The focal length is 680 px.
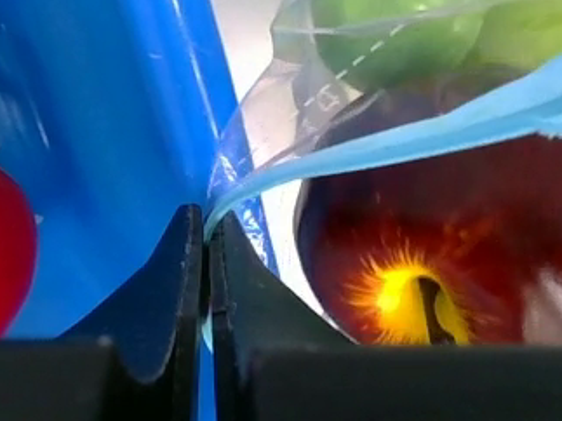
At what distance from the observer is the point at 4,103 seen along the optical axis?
0.239 m

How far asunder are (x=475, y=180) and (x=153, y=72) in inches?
2.78

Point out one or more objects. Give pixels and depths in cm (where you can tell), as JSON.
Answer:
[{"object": "dark red fruit", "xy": [479, 242], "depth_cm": 14.3}, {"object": "zipper", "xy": [496, 112]}]

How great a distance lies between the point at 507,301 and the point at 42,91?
0.577 feet

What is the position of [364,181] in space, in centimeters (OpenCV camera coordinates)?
(1.8, -0.7, 15.0)

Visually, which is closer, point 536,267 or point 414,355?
point 414,355

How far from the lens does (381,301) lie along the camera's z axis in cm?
15.3

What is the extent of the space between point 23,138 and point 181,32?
138mm

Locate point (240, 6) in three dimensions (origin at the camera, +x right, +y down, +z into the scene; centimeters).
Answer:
(-1.6, -8.3, 26.9)

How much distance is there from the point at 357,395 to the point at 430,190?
10.9 centimetres

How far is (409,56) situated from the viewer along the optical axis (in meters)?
0.200

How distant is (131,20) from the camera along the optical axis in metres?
0.132

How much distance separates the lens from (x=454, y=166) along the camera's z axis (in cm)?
14.6

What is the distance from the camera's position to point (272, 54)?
0.913 feet

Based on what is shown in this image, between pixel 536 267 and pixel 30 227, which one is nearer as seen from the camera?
pixel 536 267

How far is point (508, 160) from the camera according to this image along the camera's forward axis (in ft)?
0.481

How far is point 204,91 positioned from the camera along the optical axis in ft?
0.466

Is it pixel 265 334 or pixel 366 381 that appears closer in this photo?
pixel 366 381
